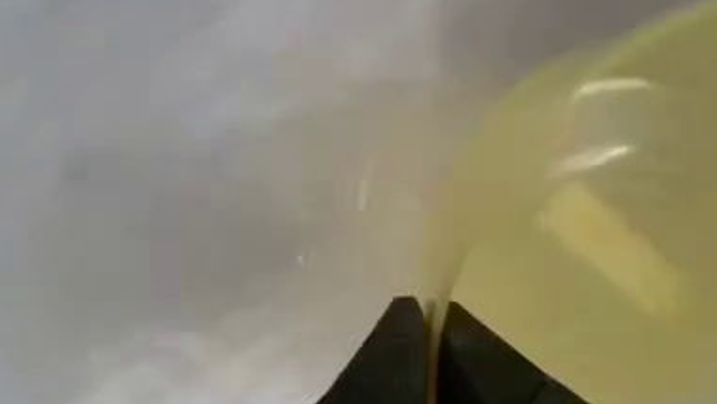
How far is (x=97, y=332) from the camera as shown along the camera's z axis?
0.465ft

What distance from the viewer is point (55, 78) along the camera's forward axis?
0.135 metres

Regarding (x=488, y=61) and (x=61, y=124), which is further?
(x=488, y=61)

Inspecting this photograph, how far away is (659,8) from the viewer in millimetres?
189

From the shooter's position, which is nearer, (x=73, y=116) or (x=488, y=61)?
(x=73, y=116)

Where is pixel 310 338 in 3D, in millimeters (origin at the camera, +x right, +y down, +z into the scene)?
(-13, 36, 160)

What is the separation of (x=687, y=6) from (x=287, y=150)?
0.447 ft

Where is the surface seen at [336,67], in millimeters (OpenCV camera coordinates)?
(-5, -34, 155)

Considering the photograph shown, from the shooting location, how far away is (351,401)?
0.068 metres

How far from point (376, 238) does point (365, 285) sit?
13 mm

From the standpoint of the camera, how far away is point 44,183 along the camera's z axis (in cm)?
13.5

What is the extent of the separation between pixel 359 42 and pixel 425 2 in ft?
0.071

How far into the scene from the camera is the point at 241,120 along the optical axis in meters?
0.149

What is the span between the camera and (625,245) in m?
0.155

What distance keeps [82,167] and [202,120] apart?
0.028m

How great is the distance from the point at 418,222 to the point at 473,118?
3.3 centimetres

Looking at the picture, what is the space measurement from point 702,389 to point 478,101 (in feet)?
0.312

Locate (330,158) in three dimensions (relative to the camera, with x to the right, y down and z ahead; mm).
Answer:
(-7, -11, 157)

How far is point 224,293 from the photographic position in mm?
151

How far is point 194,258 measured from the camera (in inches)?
5.82

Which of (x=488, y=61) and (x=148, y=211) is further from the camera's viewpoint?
(x=488, y=61)
